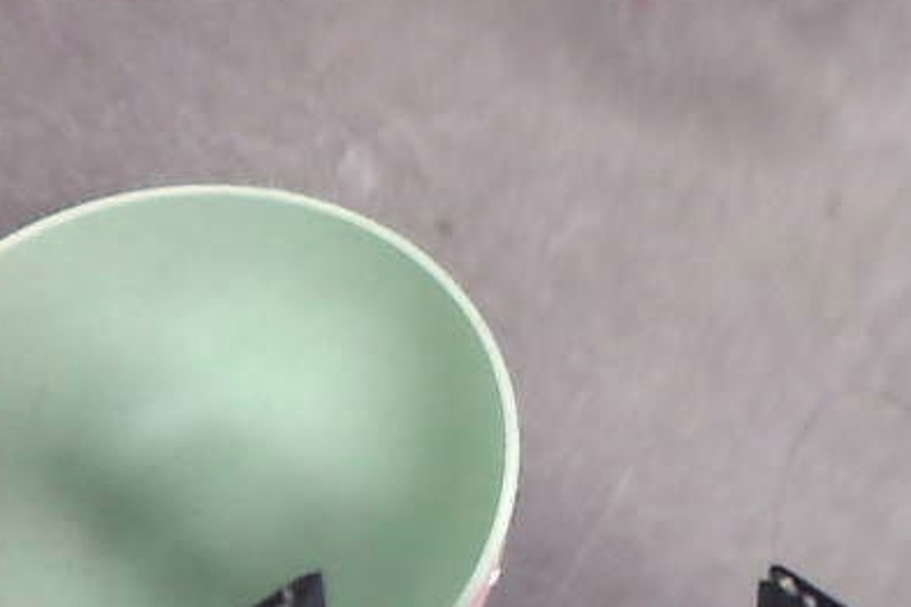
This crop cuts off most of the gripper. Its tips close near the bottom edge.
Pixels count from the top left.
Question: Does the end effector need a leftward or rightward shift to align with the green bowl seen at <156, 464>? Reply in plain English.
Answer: Relative to the gripper, the green bowl seen at <156, 464> is on the left.

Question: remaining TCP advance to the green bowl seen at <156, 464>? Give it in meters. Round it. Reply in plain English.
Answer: In the pointing direction, the distance still to close between the jaws and the green bowl seen at <156, 464> is 0.16 meters.

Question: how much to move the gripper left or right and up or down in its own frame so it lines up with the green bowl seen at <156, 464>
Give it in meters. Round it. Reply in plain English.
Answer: In the tool frame, pointing the fingers straight at the green bowl seen at <156, 464> calls for a shift of 0.11 meters left and 0.05 meters down.

